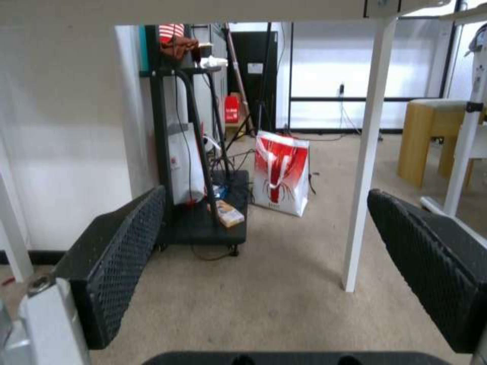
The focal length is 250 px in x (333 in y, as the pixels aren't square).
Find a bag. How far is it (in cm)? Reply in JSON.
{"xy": [281, 183], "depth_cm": 130.9}
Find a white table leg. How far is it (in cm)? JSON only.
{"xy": [386, 26], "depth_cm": 64.4}
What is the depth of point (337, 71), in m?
2.80
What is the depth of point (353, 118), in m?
2.91
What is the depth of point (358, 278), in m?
0.94
